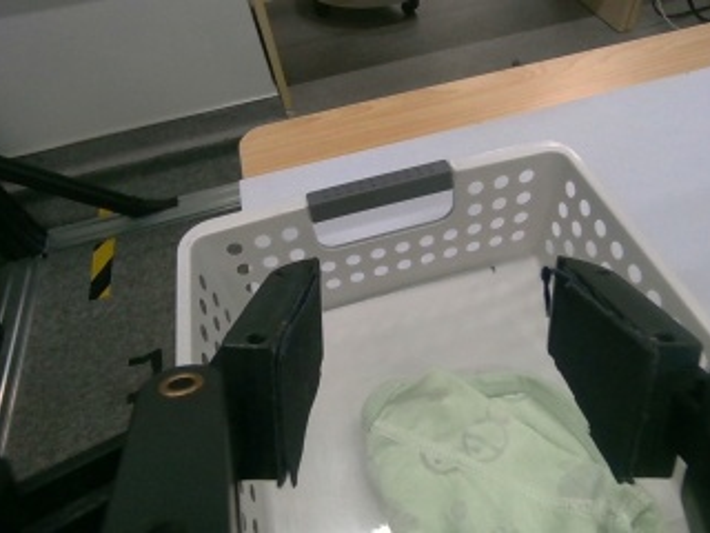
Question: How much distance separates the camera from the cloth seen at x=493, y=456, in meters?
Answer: 0.221 meters.

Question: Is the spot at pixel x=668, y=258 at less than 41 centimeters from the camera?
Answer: Yes.

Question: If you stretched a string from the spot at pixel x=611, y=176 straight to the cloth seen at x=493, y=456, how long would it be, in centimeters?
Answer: 23.3 centimeters.

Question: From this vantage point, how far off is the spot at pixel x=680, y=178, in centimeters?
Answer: 33.2 centimeters.

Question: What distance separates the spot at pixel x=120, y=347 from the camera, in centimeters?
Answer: 105.5 centimeters.

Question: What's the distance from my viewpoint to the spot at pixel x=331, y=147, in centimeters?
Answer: 43.3 centimeters.

